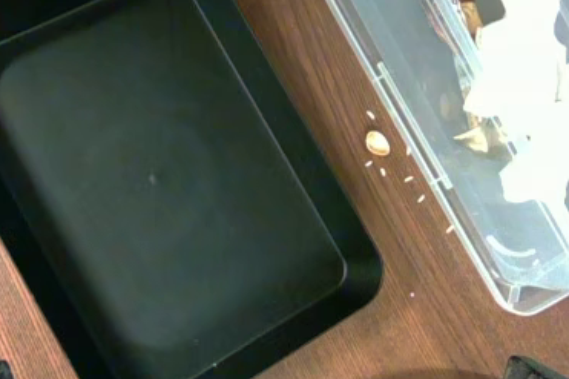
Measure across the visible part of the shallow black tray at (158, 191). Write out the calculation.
Real size ≈ 19.6 cm
Opposite edges: (7, 246), (282, 89)
Size in the image = √((282 − 7)² + (246 − 89)²) = 317 px
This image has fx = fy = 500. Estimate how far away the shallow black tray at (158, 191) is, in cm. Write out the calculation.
Distance from the camera = focal length × real size ÷ size in the image = 500 × 19.6 ÷ 317 = 30.9 cm
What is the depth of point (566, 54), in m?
0.400
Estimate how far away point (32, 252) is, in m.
0.306
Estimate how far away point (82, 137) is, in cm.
32.4
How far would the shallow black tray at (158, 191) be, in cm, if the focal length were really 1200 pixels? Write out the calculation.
Distance from the camera = focal length × real size ÷ size in the image = 1200 × 19.6 ÷ 317 = 74.2 cm
